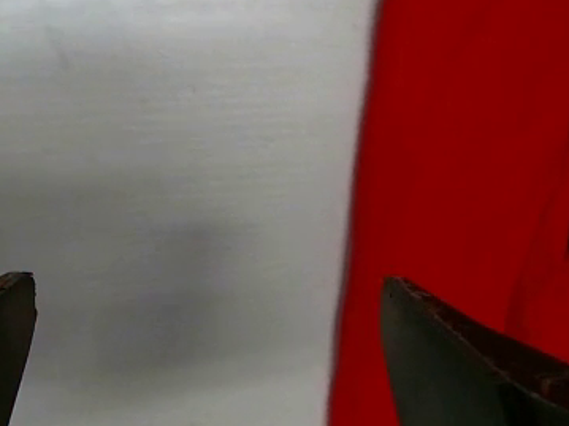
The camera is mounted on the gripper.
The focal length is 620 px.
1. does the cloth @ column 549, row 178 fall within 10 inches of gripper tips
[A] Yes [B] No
[A]
